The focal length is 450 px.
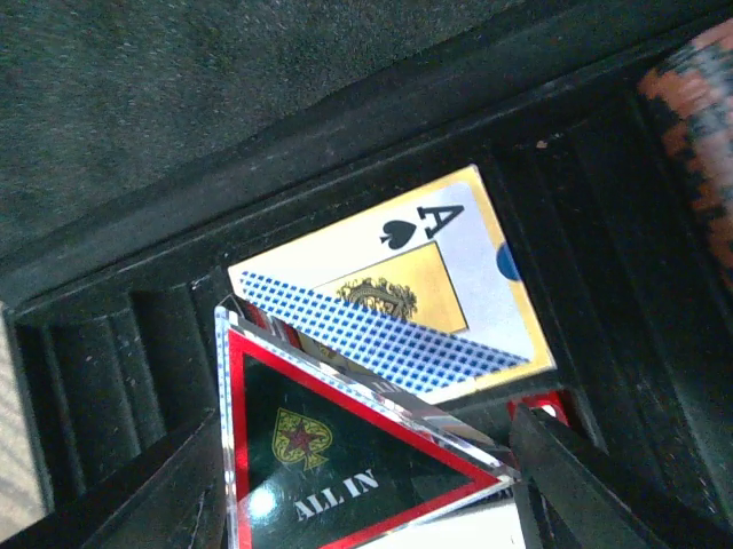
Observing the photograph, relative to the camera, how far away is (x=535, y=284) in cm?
13.6

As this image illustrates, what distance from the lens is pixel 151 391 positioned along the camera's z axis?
16.8cm

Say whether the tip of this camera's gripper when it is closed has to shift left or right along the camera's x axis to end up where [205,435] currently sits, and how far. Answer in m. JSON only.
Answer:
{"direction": "left", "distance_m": 0.028}

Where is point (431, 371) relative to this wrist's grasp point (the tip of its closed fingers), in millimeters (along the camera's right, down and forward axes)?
(19, -5, 42)

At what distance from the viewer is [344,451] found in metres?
0.084

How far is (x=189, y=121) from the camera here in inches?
5.47

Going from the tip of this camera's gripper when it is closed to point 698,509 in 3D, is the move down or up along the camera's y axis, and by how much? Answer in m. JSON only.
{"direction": "down", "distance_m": 0.037}

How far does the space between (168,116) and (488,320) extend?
0.378ft

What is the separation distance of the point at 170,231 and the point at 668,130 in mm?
157

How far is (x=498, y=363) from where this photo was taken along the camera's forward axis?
132 mm

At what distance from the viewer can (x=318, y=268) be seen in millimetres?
148

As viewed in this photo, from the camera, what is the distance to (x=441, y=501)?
0.275ft

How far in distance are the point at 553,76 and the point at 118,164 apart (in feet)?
0.451

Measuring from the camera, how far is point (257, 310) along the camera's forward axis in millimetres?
91

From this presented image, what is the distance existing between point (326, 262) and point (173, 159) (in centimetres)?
6.2

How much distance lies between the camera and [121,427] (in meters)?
0.184

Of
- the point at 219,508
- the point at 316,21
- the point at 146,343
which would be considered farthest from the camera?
the point at 146,343

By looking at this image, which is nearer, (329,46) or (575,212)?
(329,46)

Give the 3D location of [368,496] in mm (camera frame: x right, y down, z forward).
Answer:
(1, 43, 85)

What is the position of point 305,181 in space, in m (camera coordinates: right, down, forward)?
(-0.019, -0.030, 0.144)

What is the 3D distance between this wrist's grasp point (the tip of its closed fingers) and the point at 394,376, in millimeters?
46

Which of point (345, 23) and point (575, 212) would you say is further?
point (575, 212)

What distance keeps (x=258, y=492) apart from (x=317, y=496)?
0.012m

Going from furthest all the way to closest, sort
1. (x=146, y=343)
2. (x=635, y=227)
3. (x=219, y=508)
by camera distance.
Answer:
(x=146, y=343) → (x=635, y=227) → (x=219, y=508)

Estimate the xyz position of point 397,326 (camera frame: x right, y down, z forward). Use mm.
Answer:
(11, 16, 140)

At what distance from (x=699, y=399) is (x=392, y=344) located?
0.312ft
